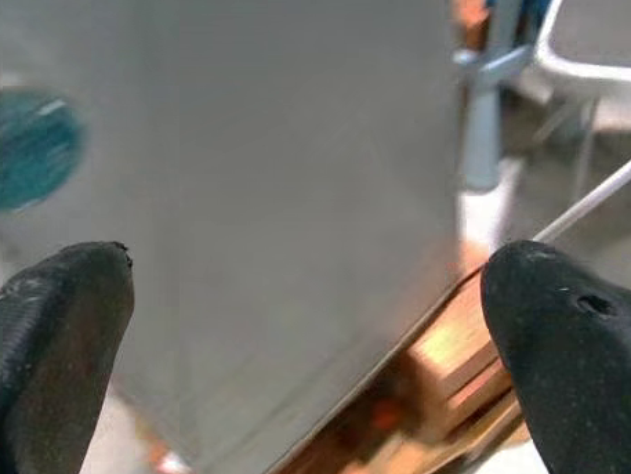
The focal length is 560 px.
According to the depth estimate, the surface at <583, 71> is 75.3 cm from the camera.
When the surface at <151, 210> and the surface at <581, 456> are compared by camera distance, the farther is the surface at <151, 210>.
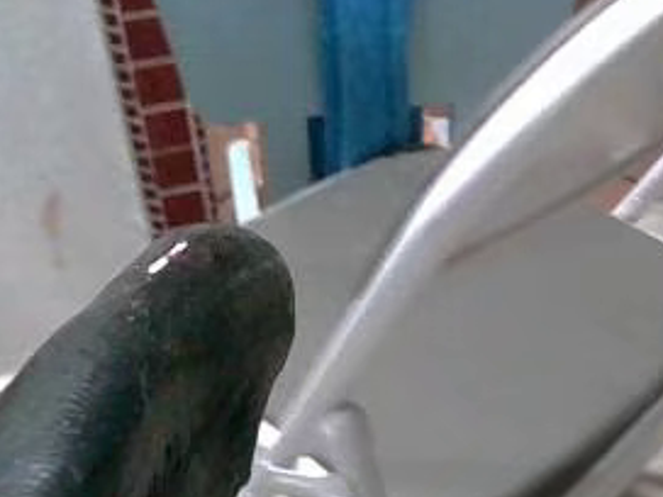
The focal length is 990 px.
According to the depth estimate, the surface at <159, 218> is 108.2 cm from the camera.
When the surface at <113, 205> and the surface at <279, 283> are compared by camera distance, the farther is the surface at <113, 205>.
